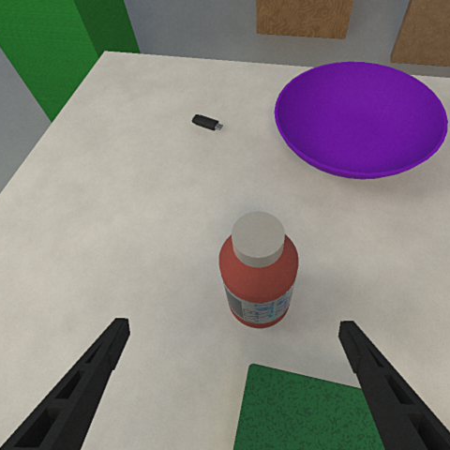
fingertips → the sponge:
0.114 metres.
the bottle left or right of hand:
Right.
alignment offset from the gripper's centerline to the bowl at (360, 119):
0.139 metres right, then 0.059 metres up.
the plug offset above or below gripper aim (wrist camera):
0.055 metres up.
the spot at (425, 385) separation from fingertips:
0.188 metres.
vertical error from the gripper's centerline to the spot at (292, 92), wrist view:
0.087 metres up.
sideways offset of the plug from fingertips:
0.033 metres left.
